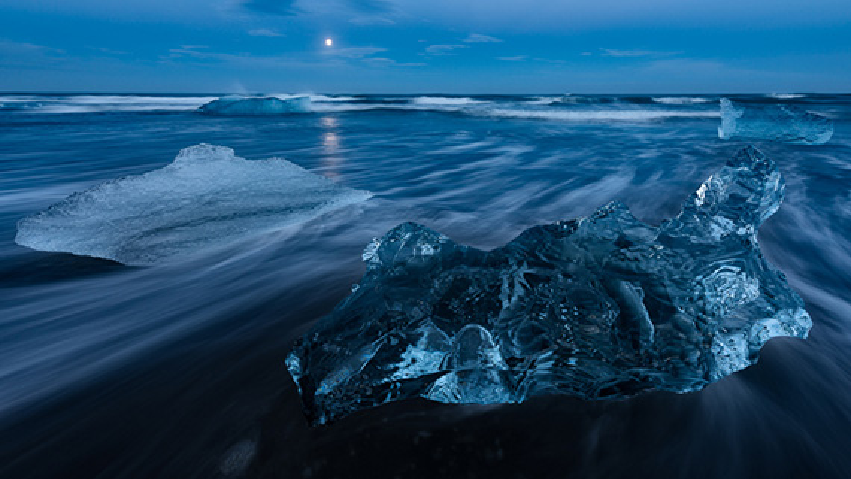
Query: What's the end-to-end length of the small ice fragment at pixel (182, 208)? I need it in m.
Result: The object referred to as the small ice fragment at pixel (182, 208) is roughly 1.39 m long.
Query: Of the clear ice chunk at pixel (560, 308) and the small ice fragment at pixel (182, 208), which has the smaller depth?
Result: Comparing the clear ice chunk at pixel (560, 308) and the small ice fragment at pixel (182, 208), the smaller distance from the camera belongs to the clear ice chunk.
